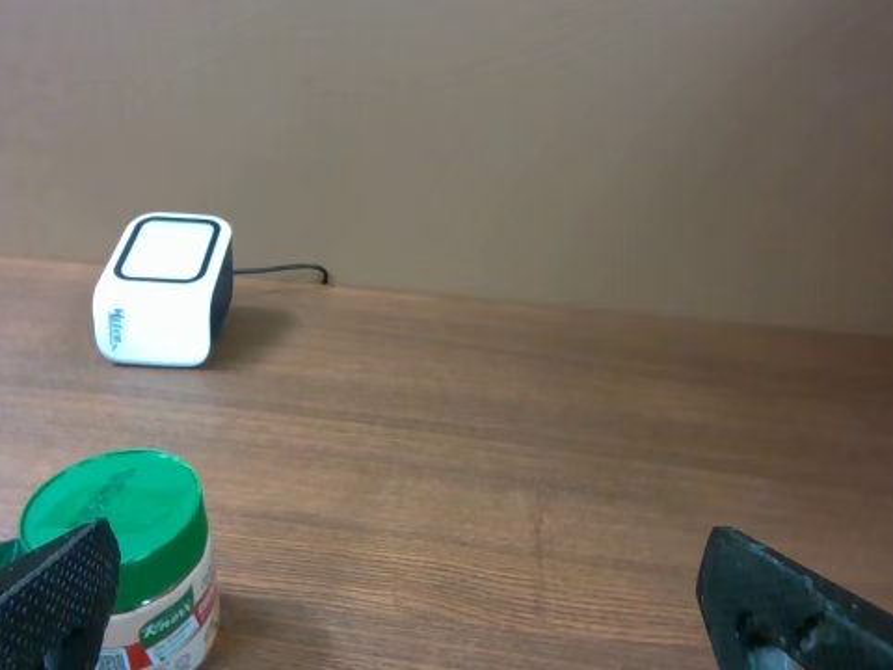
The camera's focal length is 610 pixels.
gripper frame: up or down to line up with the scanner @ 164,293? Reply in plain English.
For pointing at the scanner @ 164,293, the required vertical shift in the tool frame is down.

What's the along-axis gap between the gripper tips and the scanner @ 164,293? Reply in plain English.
Along the tool axis, the scanner @ 164,293 sits beyond the tool tip by 35.4 cm.

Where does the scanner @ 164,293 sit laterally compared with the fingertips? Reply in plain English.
Centering the tool tip on the scanner @ 164,293 calls for a sideways translation of 18.8 cm left.

